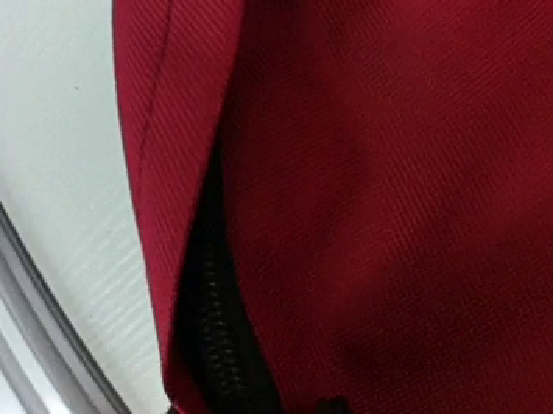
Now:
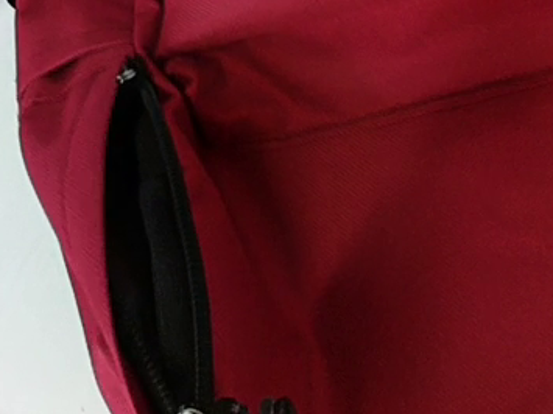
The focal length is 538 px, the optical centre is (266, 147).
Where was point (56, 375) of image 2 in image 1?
[55, 44]
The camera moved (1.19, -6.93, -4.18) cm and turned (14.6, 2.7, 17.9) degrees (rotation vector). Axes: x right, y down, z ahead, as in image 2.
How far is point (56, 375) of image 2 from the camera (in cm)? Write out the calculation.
In image 1: (55, 44)
Lens distortion: too large to triangulate
Depth by eye ≈ 21.5 cm
